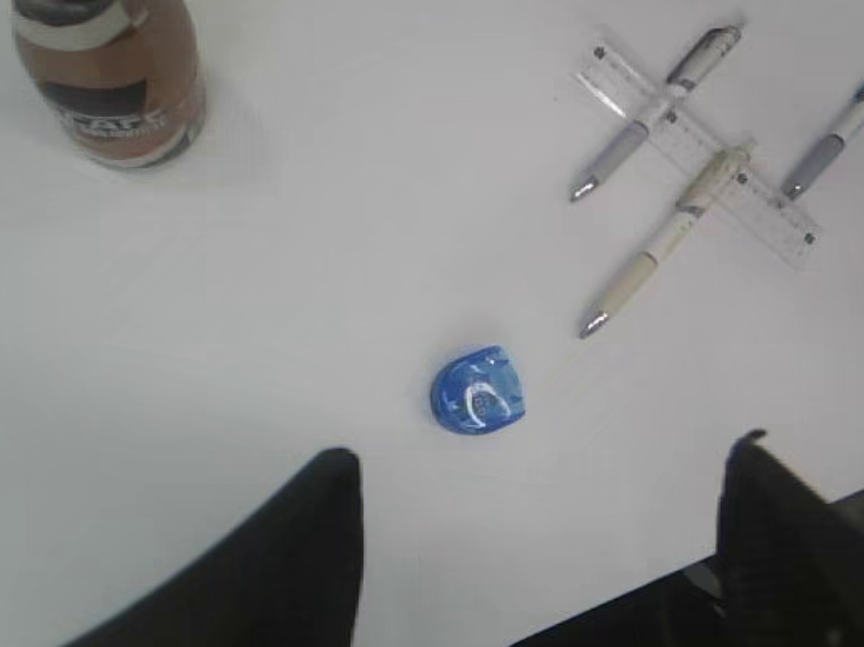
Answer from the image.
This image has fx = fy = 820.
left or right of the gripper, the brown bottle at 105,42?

Left.

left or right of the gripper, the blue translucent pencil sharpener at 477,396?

Left.

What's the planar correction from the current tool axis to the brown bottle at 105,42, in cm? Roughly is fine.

13 centimetres to the left, 5 centimetres up.

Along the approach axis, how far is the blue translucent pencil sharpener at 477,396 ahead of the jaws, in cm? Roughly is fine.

22 centimetres.

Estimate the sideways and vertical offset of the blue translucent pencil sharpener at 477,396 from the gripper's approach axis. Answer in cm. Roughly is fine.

3 centimetres to the left, 10 centimetres down.

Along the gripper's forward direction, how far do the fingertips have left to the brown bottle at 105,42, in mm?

163 millimetres.

